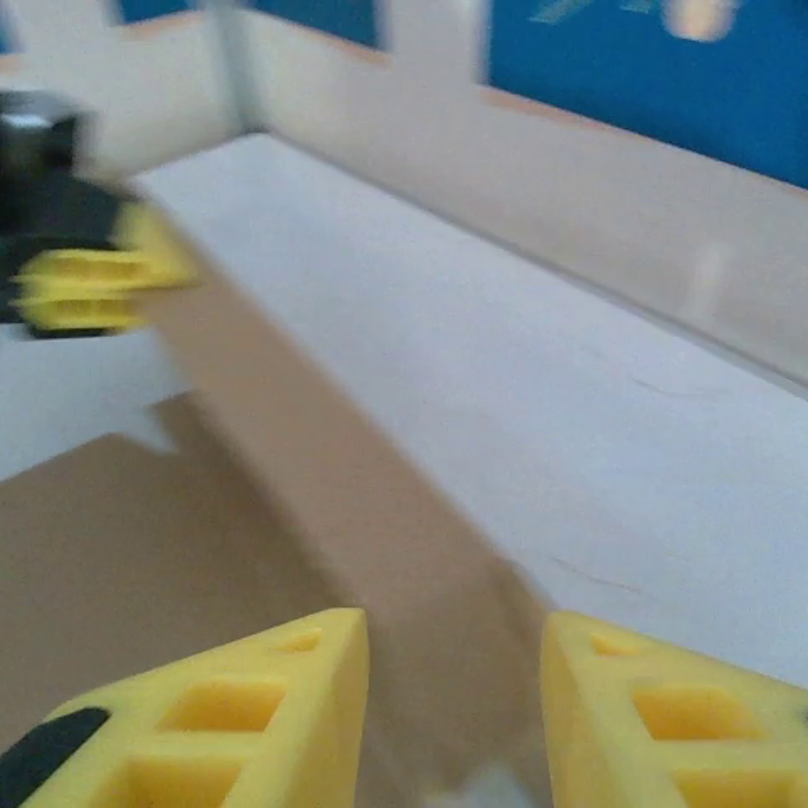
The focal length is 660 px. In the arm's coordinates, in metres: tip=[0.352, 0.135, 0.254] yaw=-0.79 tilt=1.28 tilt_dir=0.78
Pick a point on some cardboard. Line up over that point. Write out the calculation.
Cardboard: pixel (118, 559)
Spot straight below the gripper: below the image
Gap right in the image ~ -0.193 m
Gap up in the image ~ 0.167 m
Image right, in the arm's axes = (cos(yaw), sin(yaw)) = (cos(-0.79), sin(-0.79)) = (0.704, -0.710)
Image up, in the arm's axes = (-sin(yaw), cos(yaw)) = (0.710, 0.704)
Move = gap right * image right + gap up * image up = -0.193 * (0.704, -0.710) + 0.167 * (0.710, 0.704) = (-0.017, 0.255) m
Goal = tip + move = (0.352, 0.135) + (-0.017, 0.255) = (0.335, 0.390) m
Distance to move = sqrt((-0.017)**2 + 0.255**2) = 0.256 m
Lined up already (within 0.02 m)? 0.256 >= 0.02, so no
